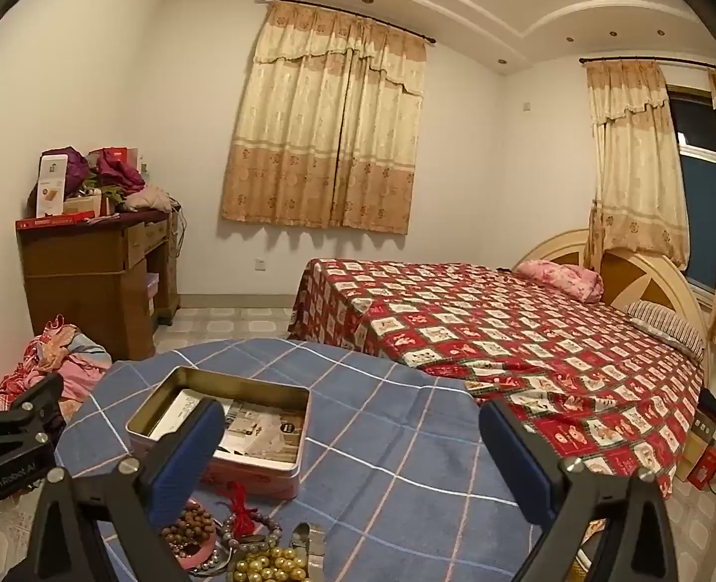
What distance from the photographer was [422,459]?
1.081 ft

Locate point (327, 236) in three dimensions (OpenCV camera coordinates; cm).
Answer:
(-24.5, -44.0, 241.8)

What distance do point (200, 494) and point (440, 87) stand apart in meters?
3.13

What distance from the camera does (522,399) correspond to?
46.1 centimetres

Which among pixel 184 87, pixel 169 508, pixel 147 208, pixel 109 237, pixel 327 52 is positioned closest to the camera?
pixel 169 508

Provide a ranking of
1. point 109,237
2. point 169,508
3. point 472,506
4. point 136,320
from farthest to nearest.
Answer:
point 136,320 → point 109,237 → point 472,506 → point 169,508

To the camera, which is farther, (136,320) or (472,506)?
(136,320)

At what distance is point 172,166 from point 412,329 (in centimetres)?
208.2

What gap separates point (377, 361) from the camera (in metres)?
0.55

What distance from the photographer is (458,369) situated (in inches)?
22.11

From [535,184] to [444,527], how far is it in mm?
2854

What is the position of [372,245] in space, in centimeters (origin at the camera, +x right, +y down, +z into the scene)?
(12.3, -38.9, 257.8)

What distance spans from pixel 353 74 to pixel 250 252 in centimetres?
166.9

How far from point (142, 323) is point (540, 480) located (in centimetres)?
154.6

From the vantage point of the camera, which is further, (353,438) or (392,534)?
(353,438)

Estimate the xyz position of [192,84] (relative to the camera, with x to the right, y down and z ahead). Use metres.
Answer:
(-1.212, -1.580, 1.650)

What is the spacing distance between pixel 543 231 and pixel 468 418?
2453 millimetres

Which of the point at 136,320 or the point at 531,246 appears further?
the point at 531,246

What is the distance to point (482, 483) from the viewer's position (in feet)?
0.93

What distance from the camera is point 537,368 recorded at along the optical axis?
56.3cm

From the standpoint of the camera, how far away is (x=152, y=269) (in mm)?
1618

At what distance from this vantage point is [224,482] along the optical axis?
9.52 inches

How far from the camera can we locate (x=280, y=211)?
2.15 meters
